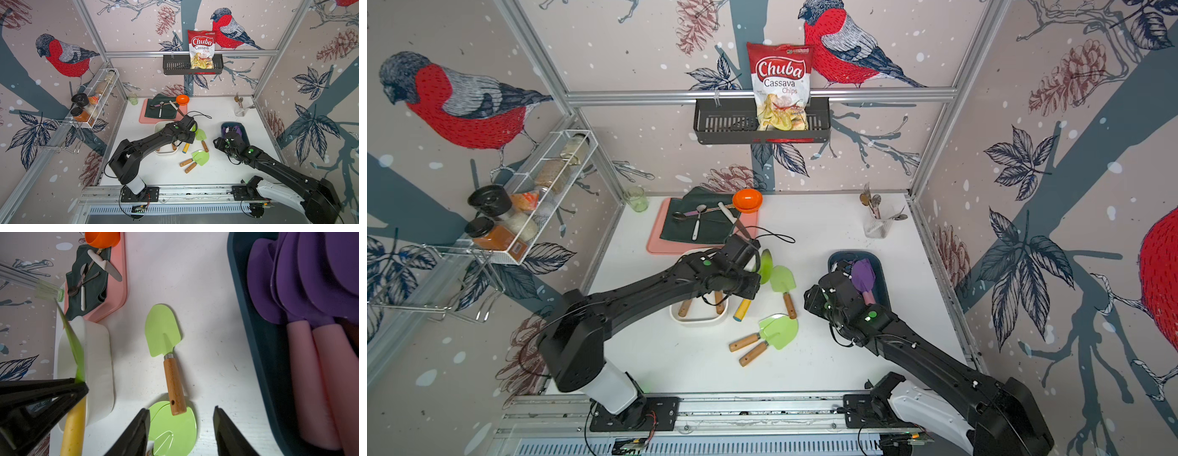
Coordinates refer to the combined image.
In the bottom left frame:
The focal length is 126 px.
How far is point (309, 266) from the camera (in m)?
0.111
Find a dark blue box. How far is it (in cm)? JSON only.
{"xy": [258, 348], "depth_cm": 10.7}
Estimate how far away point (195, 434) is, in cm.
18.7
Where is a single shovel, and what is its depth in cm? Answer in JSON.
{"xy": [165, 332], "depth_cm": 24.0}
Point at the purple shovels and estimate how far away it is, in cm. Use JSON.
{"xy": [291, 289], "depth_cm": 12.0}
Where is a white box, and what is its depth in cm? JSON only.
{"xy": [96, 348], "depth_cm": 28.9}
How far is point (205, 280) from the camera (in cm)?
21.4
